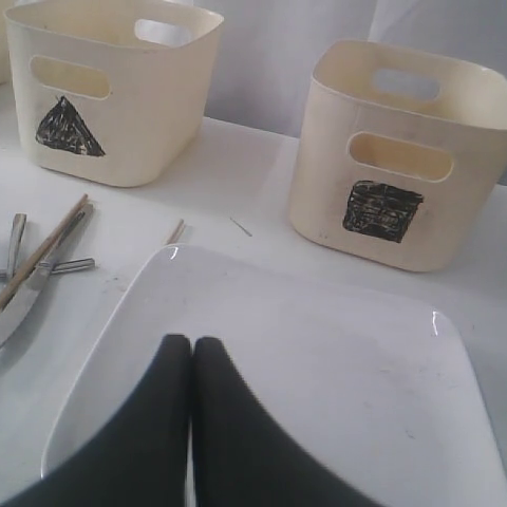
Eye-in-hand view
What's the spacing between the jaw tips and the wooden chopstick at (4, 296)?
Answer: About 28 cm
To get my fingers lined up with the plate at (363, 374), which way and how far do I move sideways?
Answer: Right by 12 cm
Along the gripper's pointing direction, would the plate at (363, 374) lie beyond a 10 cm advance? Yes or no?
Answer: Yes
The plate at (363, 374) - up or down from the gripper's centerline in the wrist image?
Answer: Down
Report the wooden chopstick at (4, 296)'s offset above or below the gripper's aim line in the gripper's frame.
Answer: Down by 10 cm
